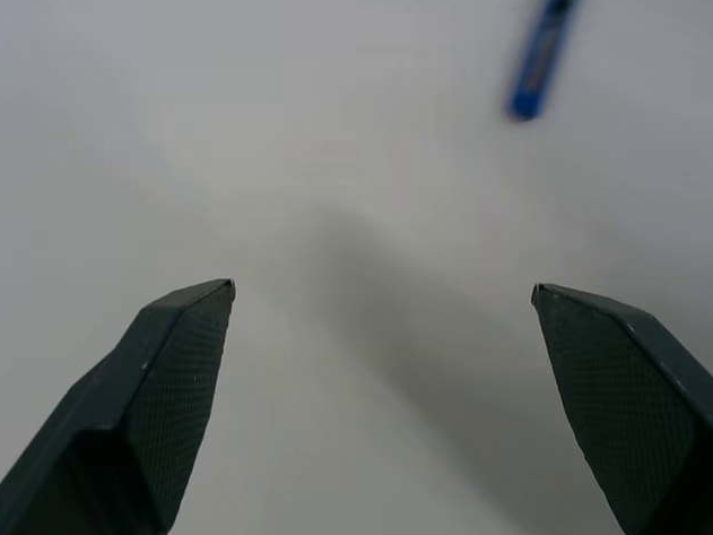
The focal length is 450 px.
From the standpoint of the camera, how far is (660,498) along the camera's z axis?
62 mm

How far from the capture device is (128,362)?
0.062 m

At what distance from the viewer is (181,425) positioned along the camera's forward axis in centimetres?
7.2

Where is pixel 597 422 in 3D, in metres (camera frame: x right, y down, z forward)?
(0.042, 0.027, 0.076)

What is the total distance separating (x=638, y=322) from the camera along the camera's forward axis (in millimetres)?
71

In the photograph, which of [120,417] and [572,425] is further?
[572,425]

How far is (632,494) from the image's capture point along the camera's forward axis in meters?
0.067

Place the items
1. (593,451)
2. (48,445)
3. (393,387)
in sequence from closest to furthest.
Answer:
(48,445), (593,451), (393,387)

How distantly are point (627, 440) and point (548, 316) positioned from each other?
0.109 feet

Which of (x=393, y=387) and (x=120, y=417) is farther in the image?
(x=393, y=387)

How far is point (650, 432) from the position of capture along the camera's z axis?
2.50 inches

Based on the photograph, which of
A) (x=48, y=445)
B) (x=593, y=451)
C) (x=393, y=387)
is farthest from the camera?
(x=393, y=387)

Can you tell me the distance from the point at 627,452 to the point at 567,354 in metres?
0.023

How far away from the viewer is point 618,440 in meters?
0.070

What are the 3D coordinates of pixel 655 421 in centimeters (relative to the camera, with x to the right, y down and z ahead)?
(4.3, 2.2, 6.3)

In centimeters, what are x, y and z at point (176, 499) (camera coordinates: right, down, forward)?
(-2.9, 3.7, 7.1)

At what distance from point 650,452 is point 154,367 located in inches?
2.85

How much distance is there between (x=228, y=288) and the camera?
0.099m

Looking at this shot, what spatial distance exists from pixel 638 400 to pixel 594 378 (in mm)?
11

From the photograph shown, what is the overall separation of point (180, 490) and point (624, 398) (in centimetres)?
7.2

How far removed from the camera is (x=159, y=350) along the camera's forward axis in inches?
2.55

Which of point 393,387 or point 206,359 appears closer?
point 206,359
